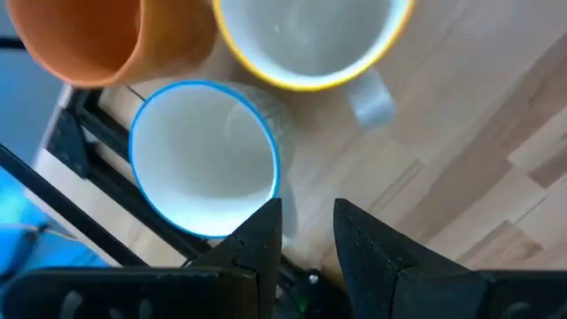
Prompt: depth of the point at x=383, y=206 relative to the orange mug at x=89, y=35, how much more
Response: The gap is 8.3 cm.

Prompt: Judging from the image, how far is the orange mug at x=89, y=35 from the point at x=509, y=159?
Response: That's roughly 35.0 cm.

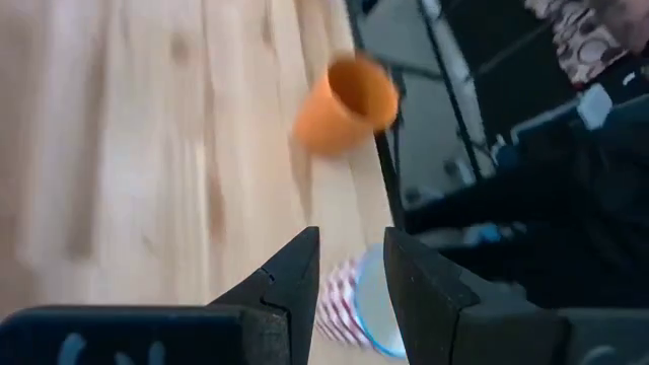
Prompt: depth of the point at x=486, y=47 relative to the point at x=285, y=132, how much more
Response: The gap is 172.6 cm.

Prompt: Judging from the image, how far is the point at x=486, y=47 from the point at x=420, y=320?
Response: That's roughly 245.6 cm.

